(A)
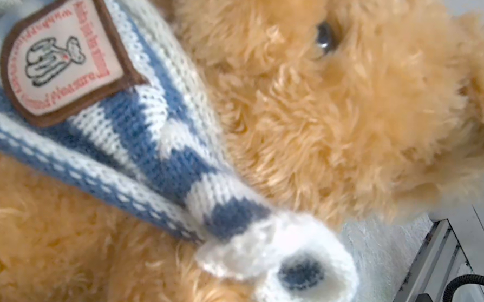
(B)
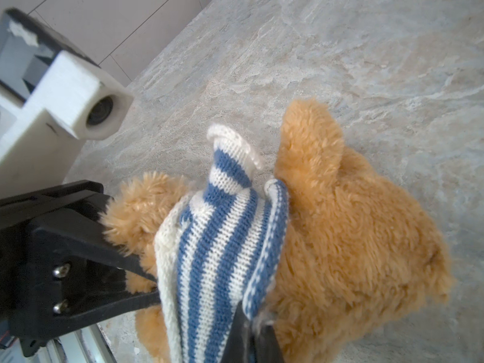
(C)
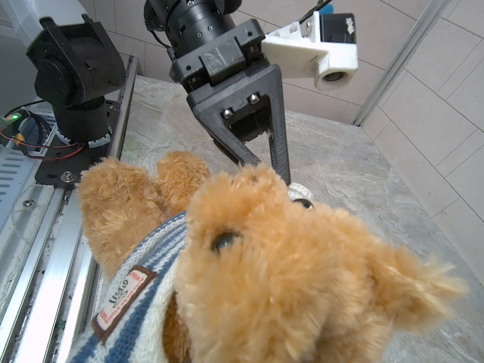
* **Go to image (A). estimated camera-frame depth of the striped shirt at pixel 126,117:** 8.5 cm.
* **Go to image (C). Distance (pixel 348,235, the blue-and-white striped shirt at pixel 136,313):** 8.4 cm.
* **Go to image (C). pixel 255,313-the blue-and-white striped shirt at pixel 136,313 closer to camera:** Pixel 255,313.
